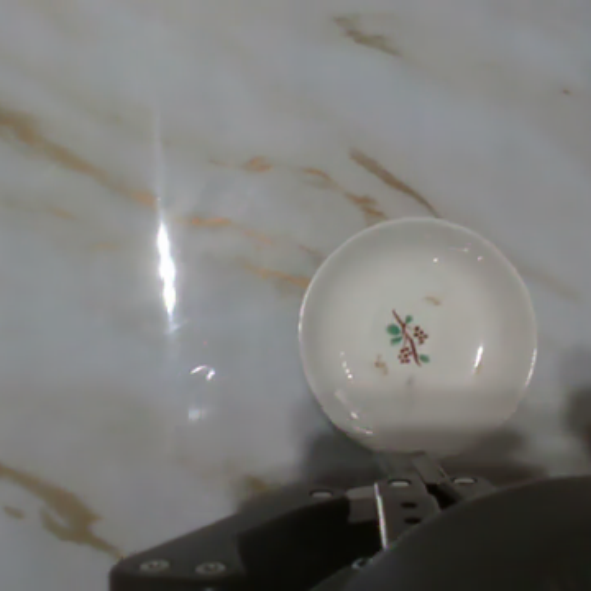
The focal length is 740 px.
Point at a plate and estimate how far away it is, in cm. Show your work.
Pixel: (419, 327)
Endpoints: (299, 335), (536, 335)
Apparent size = 536 - 299 = 237 px
True size: about 10.2 cm
Distance = focal length * true size / apparent size = 740 * 10.2 / 237 = 31.8 cm
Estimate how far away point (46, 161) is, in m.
0.332
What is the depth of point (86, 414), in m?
0.324
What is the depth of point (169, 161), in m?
0.334
